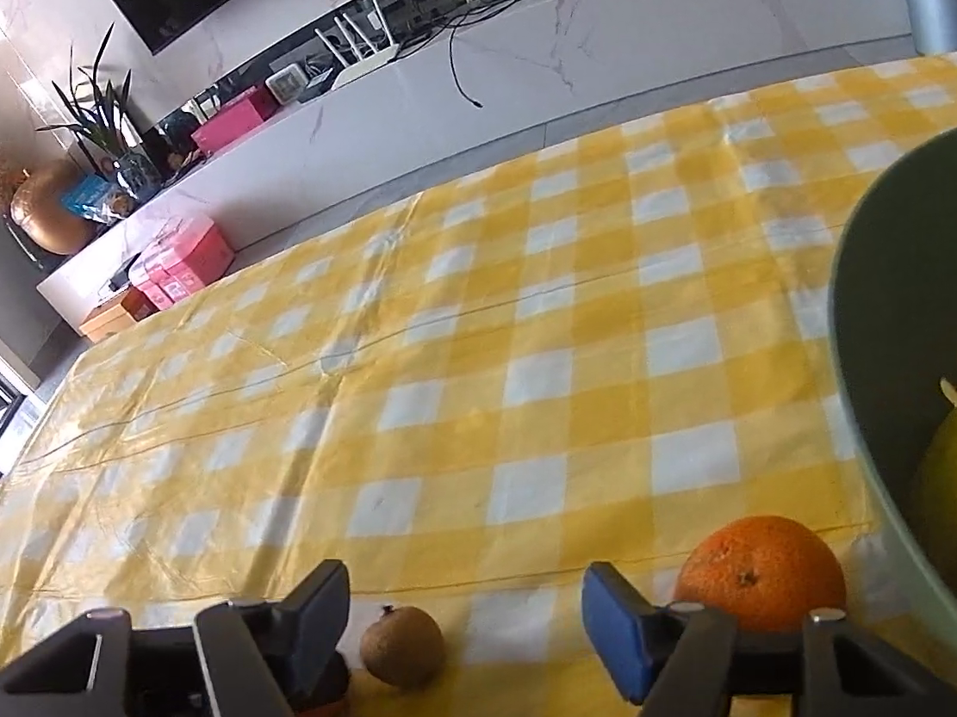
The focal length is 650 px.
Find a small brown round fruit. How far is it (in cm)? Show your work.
Pixel: (402, 647)
Edges: (374, 622), (435, 675)
Size in the image = √((435 − 374)² + (675 − 622)²) = 81 px
True size ≈ 2.5 cm
Distance = focal length × true size / size in the image = 650 × 2.5 / 81 = 20.1 cm
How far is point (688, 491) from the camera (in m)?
0.20
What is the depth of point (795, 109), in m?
0.32
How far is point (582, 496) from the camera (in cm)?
21.8
